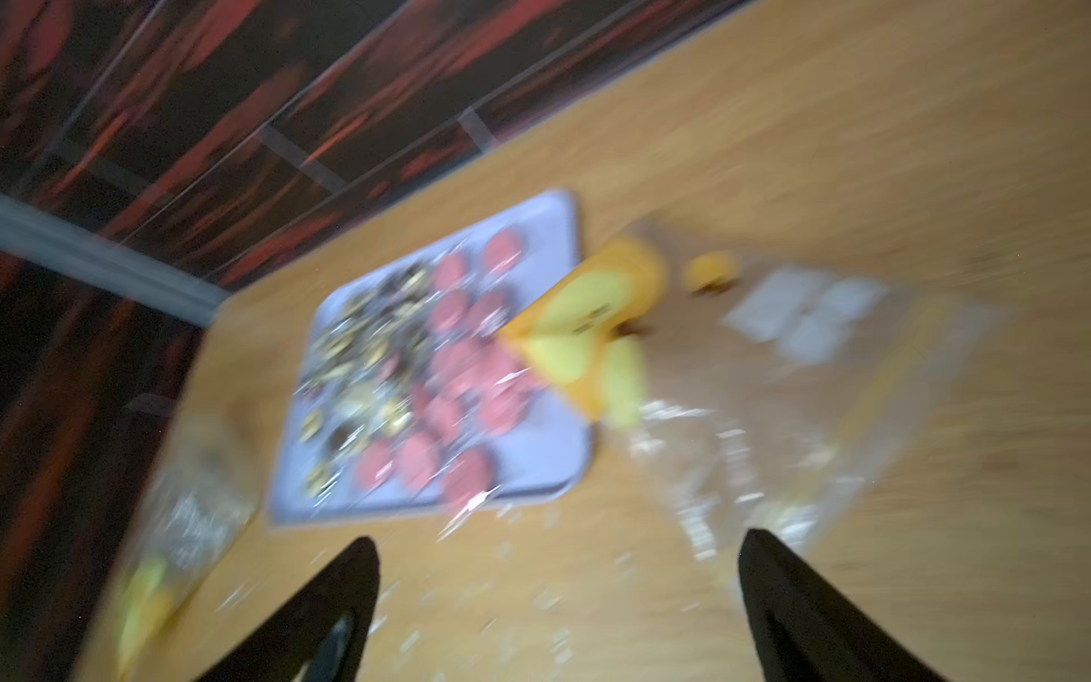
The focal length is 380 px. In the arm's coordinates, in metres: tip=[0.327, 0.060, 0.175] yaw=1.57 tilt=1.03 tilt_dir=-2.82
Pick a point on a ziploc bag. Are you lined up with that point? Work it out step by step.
Ziploc bag: pixel (759, 373)
Spot straight below the gripper: (683, 556)
Gap right in the picture ≈ 0.059 m
Gap up in the picture ≈ 0.075 m
Picture right, in the arm's axes = (cos(yaw), sin(yaw)) = (cos(1.57), sin(1.57)) = (0.001, 1.000)
Picture up, in the arm's axes = (-sin(yaw), cos(yaw)) = (-1.000, 0.001)
Move = gap right * picture right + gap up * picture up = 0.059 * (0.001, 1.000) + 0.075 * (-1.000, 0.001) = (-0.075, 0.059) m
Target = tip + move = (0.327, 0.060) + (-0.075, 0.059) = (0.252, 0.119) m
Length of the move = sqrt((-0.075)^2 + 0.059^2) = 0.095 m
Lined up (within 0.02 m)? 0.095 >= 0.02, so no
